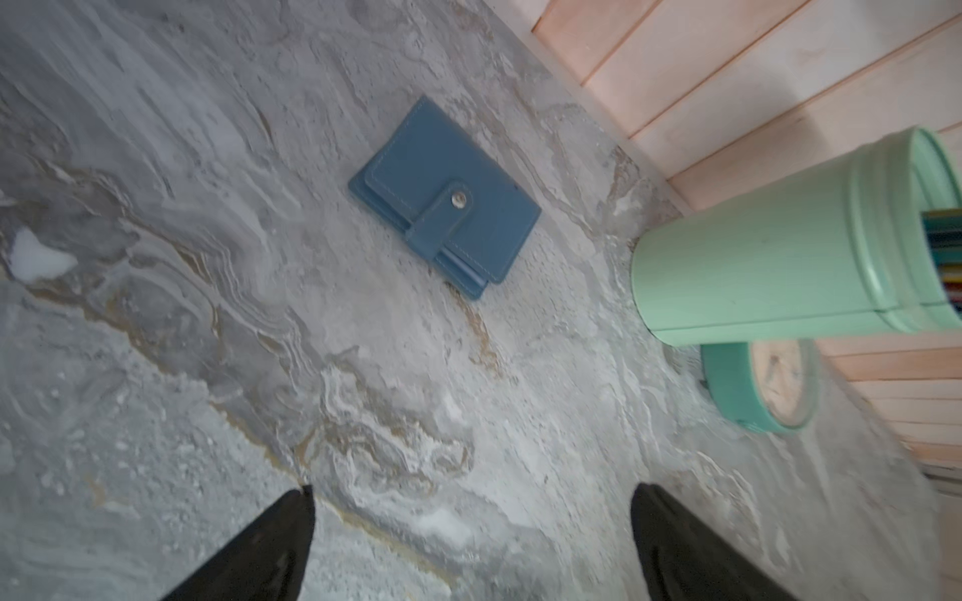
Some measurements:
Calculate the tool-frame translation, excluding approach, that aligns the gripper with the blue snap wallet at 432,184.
2.4 centimeters to the left; 5.8 centimeters up

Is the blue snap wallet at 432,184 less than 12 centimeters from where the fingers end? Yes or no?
No

